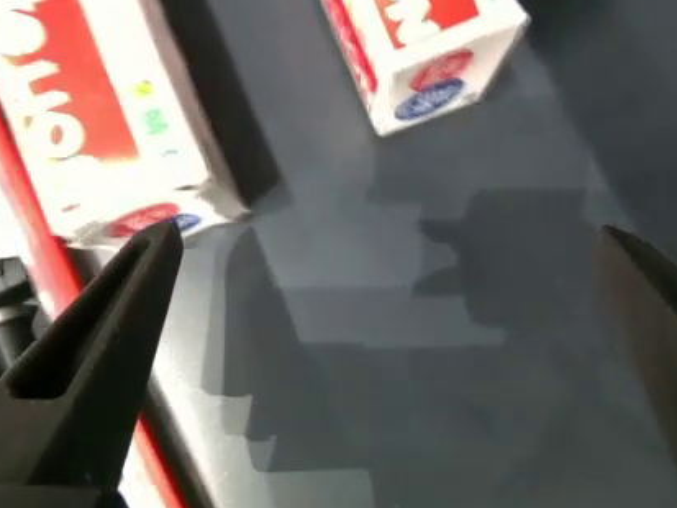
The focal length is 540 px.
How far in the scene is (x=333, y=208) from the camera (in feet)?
0.57

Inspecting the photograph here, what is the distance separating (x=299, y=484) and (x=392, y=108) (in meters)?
0.12

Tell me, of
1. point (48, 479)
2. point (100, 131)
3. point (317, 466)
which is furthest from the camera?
point (317, 466)

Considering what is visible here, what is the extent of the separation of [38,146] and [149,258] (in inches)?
1.72

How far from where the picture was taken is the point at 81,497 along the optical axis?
6.4 cm

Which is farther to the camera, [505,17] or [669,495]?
[669,495]

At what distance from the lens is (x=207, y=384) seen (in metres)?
0.17

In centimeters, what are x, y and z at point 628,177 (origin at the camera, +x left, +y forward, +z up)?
(-10.4, 18.8, 2.7)

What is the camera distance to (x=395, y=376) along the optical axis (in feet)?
0.55

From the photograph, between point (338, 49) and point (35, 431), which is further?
point (338, 49)

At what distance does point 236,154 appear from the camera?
176 millimetres

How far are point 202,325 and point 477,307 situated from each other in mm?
88

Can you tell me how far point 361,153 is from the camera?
177mm

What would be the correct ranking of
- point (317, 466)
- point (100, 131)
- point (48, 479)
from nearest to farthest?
point (48, 479) → point (100, 131) → point (317, 466)

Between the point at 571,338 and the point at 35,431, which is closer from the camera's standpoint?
the point at 35,431

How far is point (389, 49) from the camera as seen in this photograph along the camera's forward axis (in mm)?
128

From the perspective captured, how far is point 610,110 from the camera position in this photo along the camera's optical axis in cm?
19.0

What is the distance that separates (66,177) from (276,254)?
6.5 centimetres

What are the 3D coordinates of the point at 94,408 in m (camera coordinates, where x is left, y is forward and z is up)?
(0.037, 0.082, -0.024)

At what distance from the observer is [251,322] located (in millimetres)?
168

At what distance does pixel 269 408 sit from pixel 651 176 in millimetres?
156

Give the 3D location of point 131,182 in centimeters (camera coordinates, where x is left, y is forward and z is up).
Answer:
(4.7, 12.4, 1.6)

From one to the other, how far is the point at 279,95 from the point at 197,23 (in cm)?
3.9
